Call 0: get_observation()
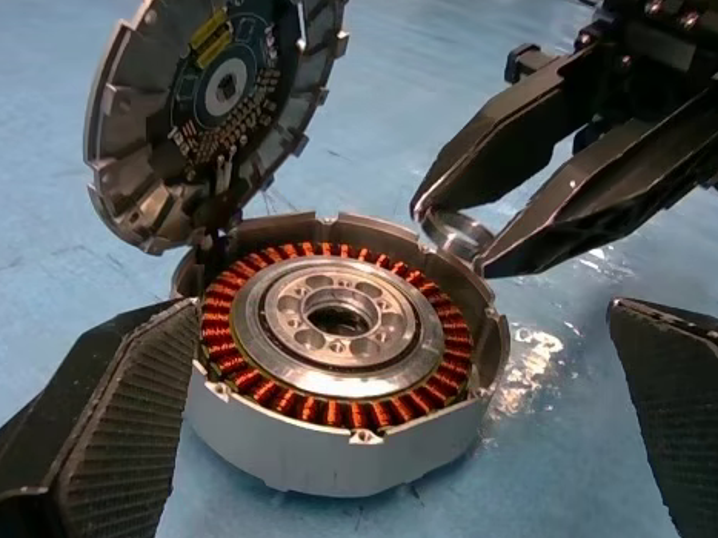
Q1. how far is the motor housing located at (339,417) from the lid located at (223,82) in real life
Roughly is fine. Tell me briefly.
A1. Straight line: 88 millimeters.

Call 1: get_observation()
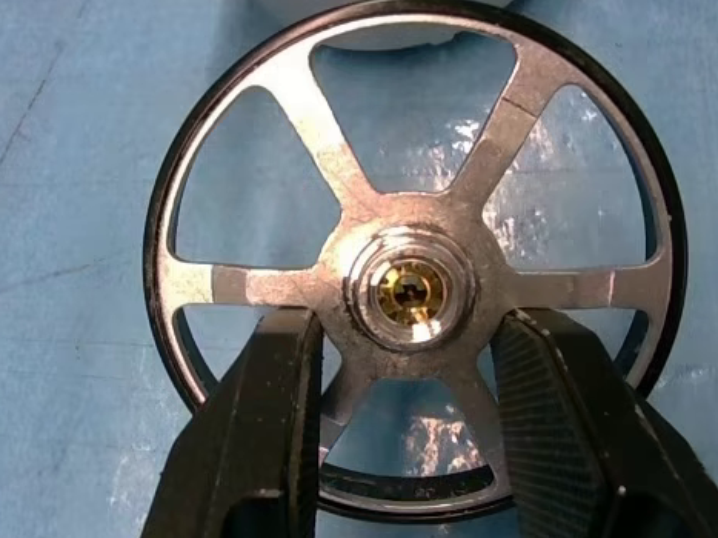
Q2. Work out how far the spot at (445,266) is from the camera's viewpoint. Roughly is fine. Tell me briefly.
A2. It's roughly 94 millimeters from the lens.

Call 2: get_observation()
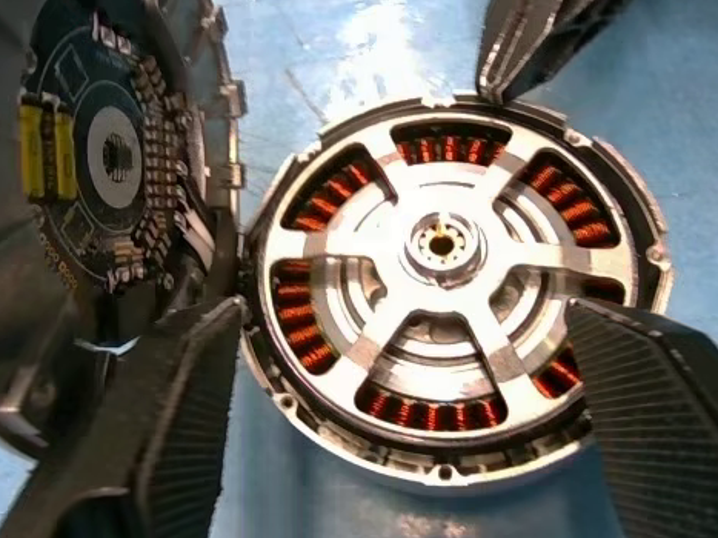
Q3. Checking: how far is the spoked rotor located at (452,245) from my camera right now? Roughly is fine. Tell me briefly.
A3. Close to 135 millimeters.

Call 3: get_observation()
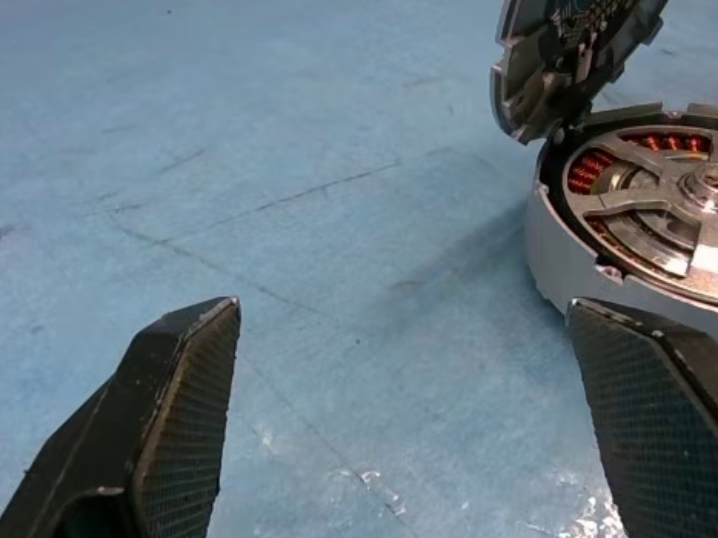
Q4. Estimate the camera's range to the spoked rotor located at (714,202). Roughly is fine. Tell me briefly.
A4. Approximately 157 millimeters.

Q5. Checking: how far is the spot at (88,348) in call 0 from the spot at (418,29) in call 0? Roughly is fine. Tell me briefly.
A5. About 551 millimeters.

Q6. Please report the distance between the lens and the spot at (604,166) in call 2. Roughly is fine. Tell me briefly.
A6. 139 millimeters.

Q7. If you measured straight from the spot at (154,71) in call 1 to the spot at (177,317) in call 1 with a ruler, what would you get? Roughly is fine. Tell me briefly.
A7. Somewhere around 112 millimeters.

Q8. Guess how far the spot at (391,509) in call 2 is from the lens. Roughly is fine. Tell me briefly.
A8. That's 141 millimeters.

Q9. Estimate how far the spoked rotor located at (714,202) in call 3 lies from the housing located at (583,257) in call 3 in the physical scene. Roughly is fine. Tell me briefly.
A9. They're about 42 millimeters apart.

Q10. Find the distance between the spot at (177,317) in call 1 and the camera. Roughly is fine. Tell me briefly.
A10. It's 102 millimeters away.

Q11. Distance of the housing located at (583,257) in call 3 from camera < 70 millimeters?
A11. no

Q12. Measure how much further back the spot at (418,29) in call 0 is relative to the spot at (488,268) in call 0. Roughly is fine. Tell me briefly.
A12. Looks like 427 millimeters.

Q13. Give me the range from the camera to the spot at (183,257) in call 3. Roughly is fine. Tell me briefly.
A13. That's 195 millimeters.

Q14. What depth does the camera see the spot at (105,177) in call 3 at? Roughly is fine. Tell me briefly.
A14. Close to 231 millimeters.

